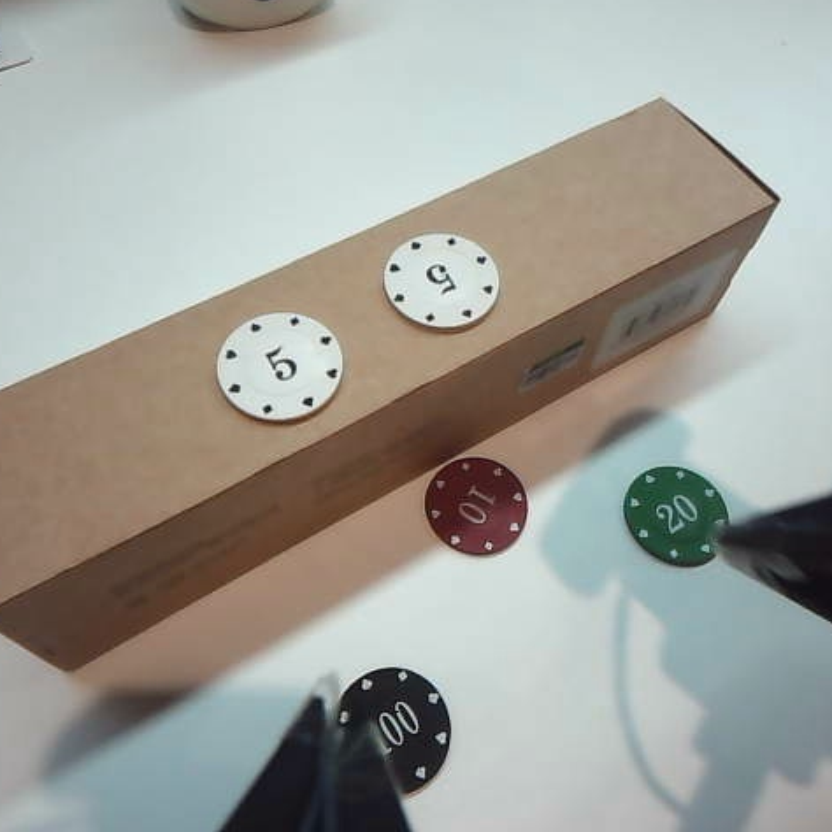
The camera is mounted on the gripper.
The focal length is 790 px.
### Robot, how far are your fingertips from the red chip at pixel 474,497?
about 208 mm

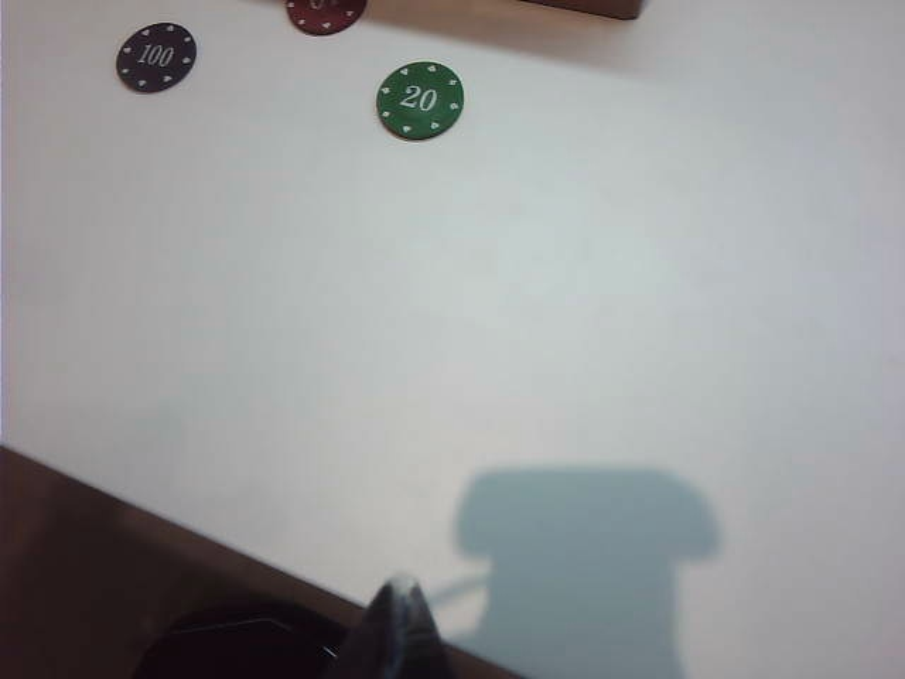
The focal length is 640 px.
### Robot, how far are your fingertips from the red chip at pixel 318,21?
about 284 mm

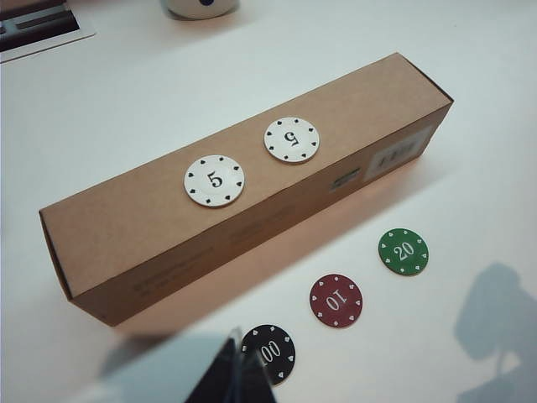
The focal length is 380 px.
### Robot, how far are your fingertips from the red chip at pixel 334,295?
about 196 mm

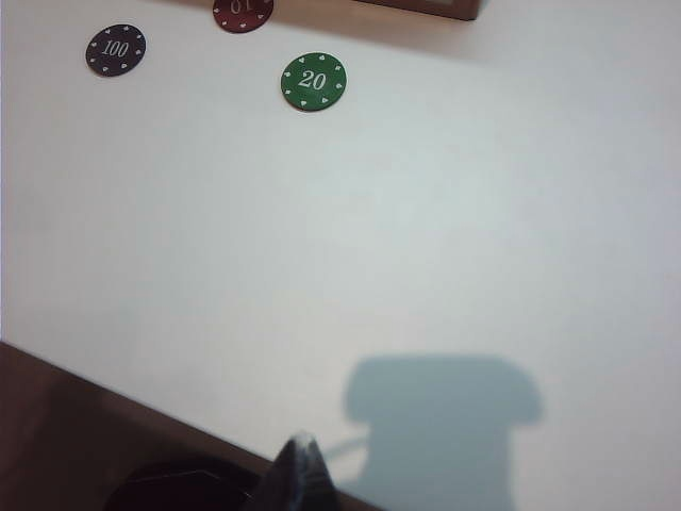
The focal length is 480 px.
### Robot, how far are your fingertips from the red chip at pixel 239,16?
about 286 mm

